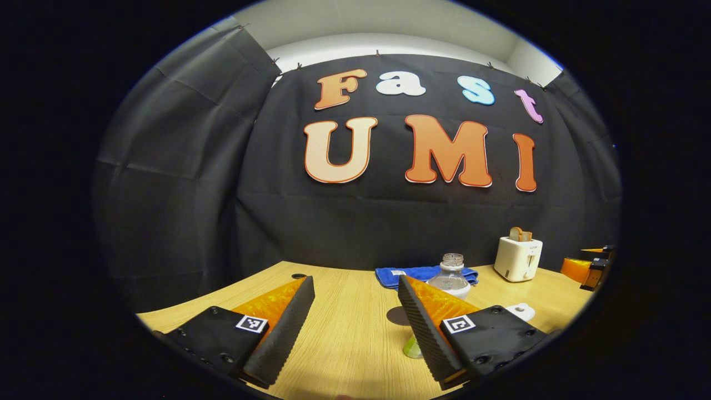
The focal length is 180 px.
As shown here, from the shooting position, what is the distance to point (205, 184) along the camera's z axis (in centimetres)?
49.1

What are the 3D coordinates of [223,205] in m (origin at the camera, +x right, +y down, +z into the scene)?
(-0.536, 0.013, 0.579)

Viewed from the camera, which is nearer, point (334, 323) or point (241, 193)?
point (334, 323)

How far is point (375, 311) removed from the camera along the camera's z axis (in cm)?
33.9

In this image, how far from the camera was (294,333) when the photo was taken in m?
0.081

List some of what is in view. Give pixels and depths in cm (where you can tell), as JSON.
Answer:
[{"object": "wooden table", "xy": [350, 345]}, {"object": "dark coaster", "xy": [397, 316], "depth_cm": 30.6}, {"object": "water bottle", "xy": [451, 276]}]

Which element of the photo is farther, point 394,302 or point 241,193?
point 241,193

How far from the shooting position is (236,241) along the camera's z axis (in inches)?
25.56

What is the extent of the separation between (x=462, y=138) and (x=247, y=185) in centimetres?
94.8

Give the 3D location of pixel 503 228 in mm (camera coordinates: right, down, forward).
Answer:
(621, 119, 547)

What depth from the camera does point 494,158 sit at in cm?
55.1

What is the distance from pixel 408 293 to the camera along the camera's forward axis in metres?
0.112

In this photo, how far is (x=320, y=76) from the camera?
29.32 inches

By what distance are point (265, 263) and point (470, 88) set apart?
4.587 feet

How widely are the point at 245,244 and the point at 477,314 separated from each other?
0.831 metres

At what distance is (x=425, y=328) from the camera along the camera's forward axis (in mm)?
70

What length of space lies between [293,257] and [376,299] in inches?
16.21

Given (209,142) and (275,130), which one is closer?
(209,142)
